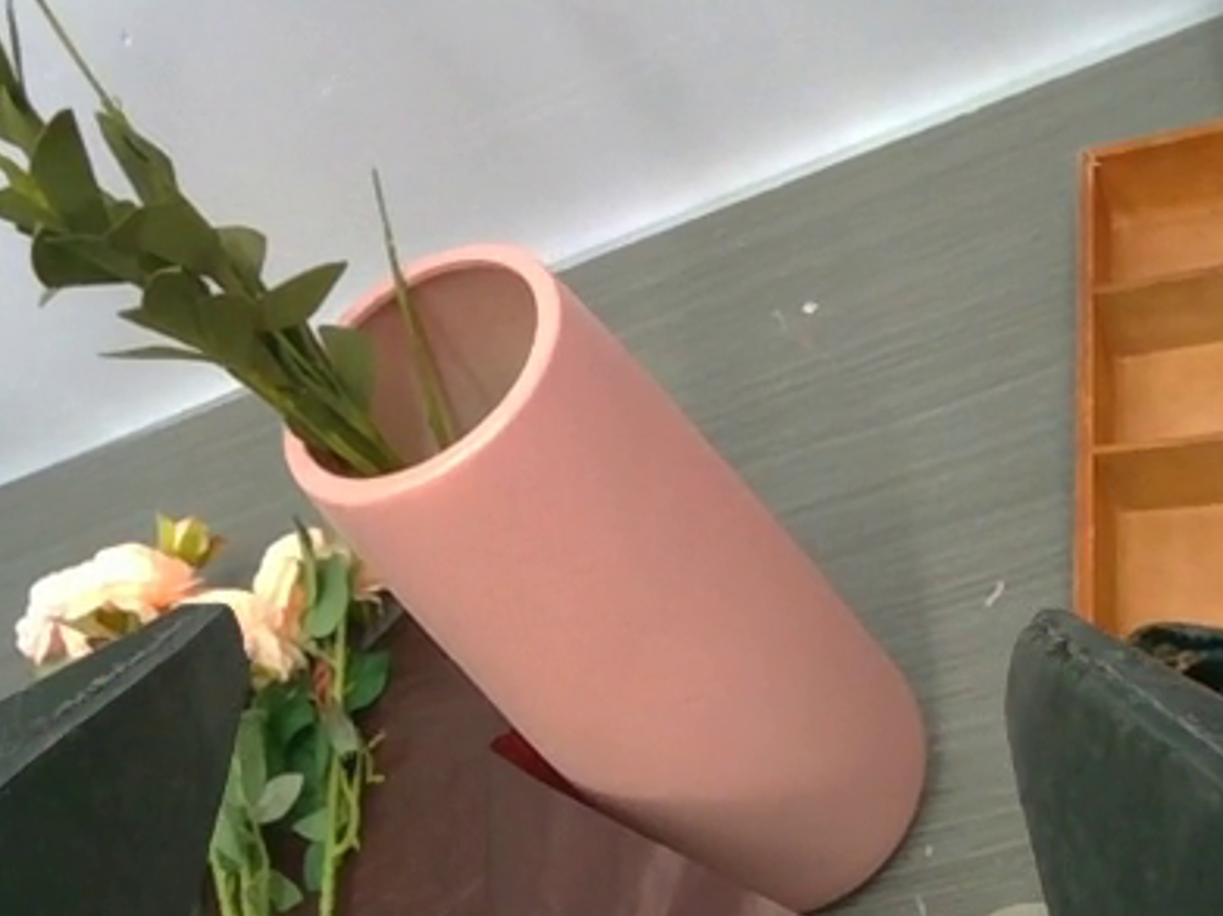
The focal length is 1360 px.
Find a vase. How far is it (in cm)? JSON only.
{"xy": [570, 539], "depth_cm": 35.6}
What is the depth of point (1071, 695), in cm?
12.8
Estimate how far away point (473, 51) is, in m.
0.74
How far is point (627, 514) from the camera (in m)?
0.37
